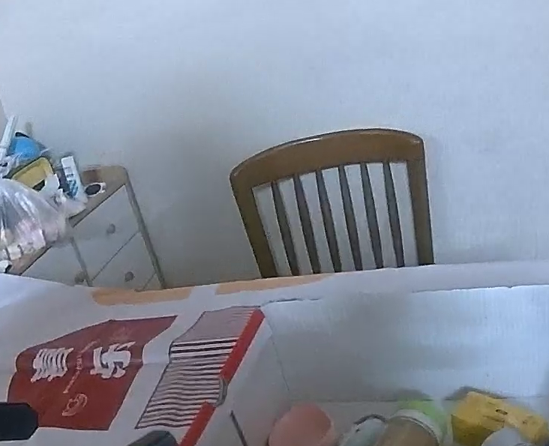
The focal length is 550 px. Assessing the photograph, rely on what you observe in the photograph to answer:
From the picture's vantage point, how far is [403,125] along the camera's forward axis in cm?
127.4

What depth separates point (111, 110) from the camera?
1430 mm

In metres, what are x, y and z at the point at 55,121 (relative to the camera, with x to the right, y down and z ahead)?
(-0.619, -0.299, 1.479)

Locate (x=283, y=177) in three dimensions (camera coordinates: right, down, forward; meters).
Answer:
(0.021, -0.109, 1.327)

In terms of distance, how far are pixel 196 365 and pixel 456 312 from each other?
0.989 feet

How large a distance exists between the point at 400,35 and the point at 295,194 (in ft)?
1.494

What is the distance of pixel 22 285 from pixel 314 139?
0.718 m

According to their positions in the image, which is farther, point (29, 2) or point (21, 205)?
point (29, 2)

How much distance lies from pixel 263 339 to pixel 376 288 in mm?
238

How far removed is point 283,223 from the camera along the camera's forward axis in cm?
138.5

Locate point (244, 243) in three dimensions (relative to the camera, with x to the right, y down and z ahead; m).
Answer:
(-0.079, 0.055, 1.494)

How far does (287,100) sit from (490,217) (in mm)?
570

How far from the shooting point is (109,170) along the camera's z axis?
4.830ft

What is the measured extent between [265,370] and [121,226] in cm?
105.4

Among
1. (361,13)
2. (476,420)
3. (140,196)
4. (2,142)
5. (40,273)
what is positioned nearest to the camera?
(476,420)

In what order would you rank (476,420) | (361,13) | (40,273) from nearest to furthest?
(476,420)
(40,273)
(361,13)

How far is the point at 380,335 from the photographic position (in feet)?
1.483

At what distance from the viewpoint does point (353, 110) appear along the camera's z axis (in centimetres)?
129.1

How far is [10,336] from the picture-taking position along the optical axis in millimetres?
798

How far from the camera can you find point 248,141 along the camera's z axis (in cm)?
138.0

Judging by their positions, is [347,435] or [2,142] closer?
[347,435]

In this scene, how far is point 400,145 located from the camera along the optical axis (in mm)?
1243

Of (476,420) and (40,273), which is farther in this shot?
(40,273)
